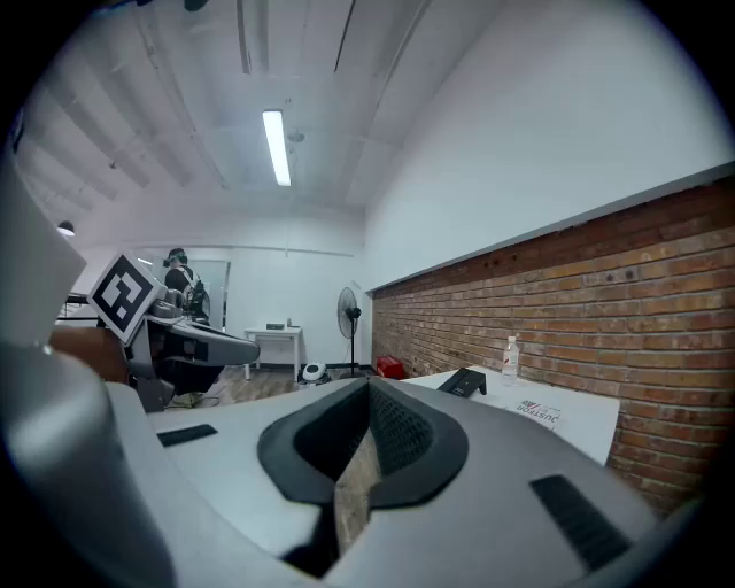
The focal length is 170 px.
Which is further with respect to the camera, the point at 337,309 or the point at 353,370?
the point at 337,309

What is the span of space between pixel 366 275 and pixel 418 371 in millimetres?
1902

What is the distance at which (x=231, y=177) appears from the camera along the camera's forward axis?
236.3cm

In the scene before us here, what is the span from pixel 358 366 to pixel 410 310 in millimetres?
1783

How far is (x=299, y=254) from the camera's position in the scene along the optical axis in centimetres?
304.7

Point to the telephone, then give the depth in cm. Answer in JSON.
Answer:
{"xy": [466, 383], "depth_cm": 57.2}

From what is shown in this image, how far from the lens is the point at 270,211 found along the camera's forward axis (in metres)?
2.961

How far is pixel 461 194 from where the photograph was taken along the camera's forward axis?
3.134ft

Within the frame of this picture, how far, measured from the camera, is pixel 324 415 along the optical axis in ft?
0.230

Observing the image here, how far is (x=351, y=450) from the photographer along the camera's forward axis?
0.280 feet

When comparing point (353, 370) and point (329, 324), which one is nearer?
point (353, 370)

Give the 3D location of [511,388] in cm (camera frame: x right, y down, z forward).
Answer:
(63.2, 42.7, 58.0)

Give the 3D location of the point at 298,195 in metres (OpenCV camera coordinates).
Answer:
(-1.411, -1.928, 3.062)

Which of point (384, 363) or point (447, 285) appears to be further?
point (384, 363)

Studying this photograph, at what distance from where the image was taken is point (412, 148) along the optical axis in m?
1.554

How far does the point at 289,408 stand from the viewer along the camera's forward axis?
70 millimetres

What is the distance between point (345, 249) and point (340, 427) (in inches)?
131.82

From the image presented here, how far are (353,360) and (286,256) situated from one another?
2169mm
